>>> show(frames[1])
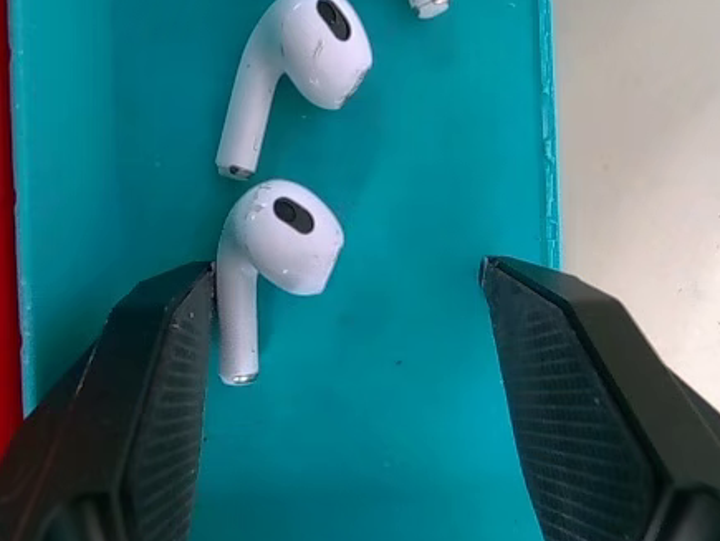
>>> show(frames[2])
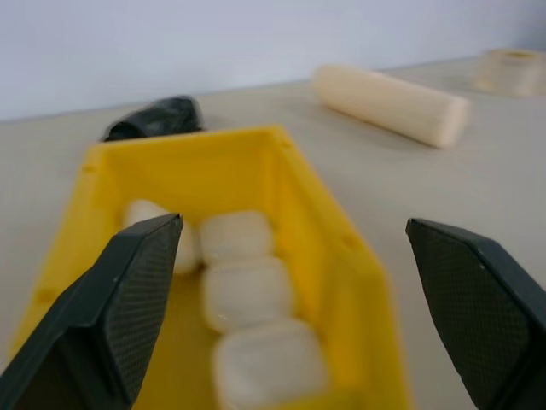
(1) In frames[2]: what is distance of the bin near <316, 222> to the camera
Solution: About 16.7 cm from the camera.
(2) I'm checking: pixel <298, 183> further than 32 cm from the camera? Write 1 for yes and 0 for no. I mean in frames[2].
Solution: 0
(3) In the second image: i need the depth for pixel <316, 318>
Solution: Somewhere near 18.4 cm.
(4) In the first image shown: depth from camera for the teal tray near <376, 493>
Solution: The teal tray near <376, 493> sits about 11.2 cm away.
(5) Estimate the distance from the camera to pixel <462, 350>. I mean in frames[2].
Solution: Roughly 7.3 cm from the viewpoint.
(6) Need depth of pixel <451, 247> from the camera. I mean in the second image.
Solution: About 7.8 cm.
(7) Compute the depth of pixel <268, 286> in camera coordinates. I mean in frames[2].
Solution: Roughly 19.6 cm.
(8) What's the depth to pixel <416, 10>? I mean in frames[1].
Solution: Close to 10.6 cm.
